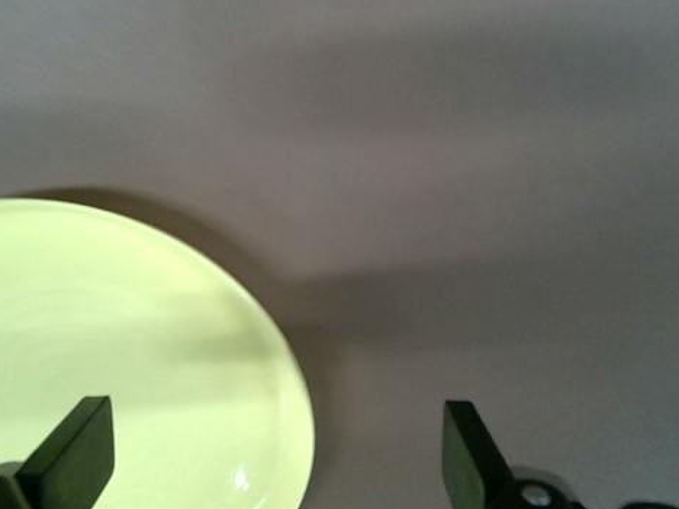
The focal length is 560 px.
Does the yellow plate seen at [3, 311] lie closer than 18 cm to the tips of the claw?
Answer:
Yes
